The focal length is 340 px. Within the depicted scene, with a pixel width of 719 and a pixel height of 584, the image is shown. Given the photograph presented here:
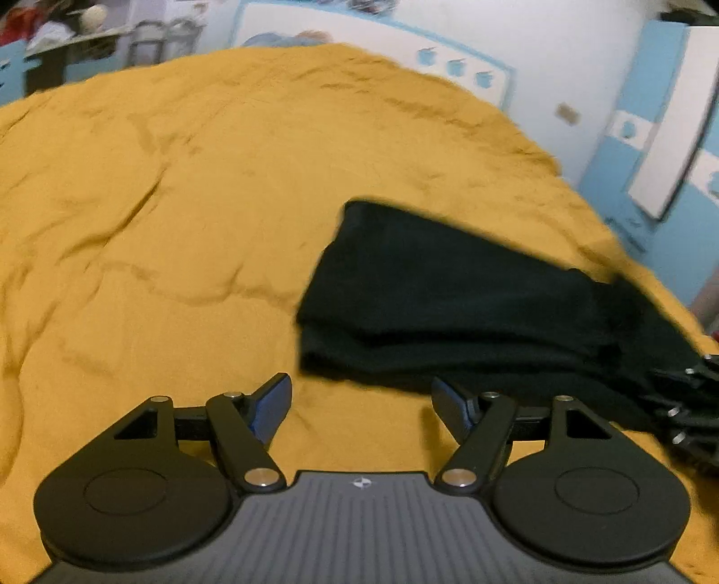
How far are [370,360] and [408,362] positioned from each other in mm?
22

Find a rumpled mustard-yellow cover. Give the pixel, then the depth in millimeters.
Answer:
(156, 215), 232 millimeters

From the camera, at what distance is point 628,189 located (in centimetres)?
141.6

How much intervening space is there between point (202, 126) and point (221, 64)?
0.584 metres

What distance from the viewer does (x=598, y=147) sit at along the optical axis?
1.679m

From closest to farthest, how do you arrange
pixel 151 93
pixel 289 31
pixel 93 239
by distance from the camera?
pixel 93 239 → pixel 151 93 → pixel 289 31

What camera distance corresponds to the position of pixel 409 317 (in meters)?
0.206

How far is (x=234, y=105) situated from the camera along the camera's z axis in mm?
550

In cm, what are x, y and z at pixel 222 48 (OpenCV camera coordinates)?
(-78.5, -141.6, 139.4)

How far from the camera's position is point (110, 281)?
0.170 m

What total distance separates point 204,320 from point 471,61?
6.363 ft

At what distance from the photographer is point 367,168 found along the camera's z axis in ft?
1.449

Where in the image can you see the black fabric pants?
(449, 297)

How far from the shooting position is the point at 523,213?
18.92 inches

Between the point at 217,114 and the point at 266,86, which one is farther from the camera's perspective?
the point at 266,86

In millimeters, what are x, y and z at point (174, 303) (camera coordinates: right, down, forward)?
(-110, 4, 176)

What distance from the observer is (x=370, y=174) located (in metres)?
0.424

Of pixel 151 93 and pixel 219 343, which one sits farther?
pixel 151 93

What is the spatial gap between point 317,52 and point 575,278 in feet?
4.287
